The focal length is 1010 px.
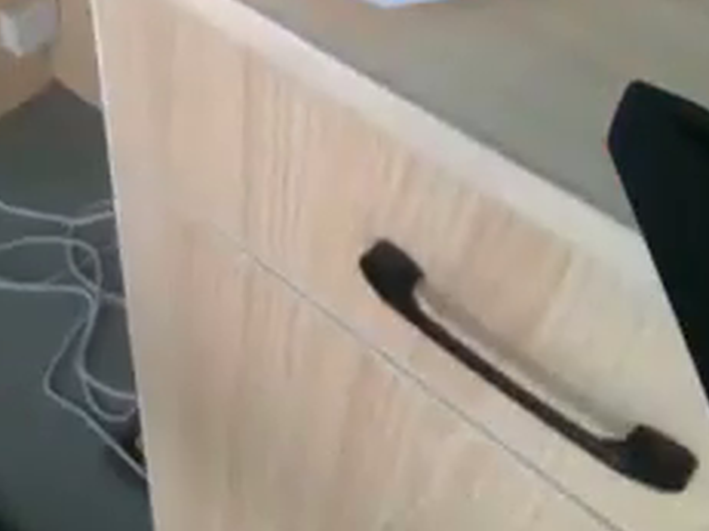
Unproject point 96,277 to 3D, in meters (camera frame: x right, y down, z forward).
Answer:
(-0.355, 0.019, 1.349)

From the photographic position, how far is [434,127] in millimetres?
336

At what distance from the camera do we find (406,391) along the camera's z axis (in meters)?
0.483

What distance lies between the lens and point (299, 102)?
0.377 metres

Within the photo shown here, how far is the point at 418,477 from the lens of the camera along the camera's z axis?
537 millimetres

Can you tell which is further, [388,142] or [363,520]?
[363,520]

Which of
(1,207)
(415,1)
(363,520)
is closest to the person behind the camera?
(415,1)

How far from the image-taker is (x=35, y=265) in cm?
136.2

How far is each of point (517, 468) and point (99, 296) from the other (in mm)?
971

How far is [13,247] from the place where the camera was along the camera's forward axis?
4.506 ft

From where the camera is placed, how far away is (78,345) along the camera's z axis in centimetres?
131.0

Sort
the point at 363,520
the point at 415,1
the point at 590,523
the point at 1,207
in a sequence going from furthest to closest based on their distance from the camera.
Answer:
the point at 1,207 > the point at 363,520 > the point at 590,523 > the point at 415,1

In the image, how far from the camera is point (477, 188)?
33.9 cm

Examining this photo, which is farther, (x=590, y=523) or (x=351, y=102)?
(x=590, y=523)

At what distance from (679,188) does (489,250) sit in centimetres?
24.8

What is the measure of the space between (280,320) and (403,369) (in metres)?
0.078

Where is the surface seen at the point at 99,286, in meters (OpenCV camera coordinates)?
(-0.350, 0.031, 1.347)

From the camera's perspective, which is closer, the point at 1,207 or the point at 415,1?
the point at 415,1

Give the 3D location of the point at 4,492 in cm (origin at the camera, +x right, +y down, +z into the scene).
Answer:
(-43.8, 28.7, 122.9)

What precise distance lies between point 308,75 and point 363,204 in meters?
0.065

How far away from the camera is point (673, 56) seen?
0.363m

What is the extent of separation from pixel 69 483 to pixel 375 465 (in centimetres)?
78.0

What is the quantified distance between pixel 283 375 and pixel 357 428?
0.050m
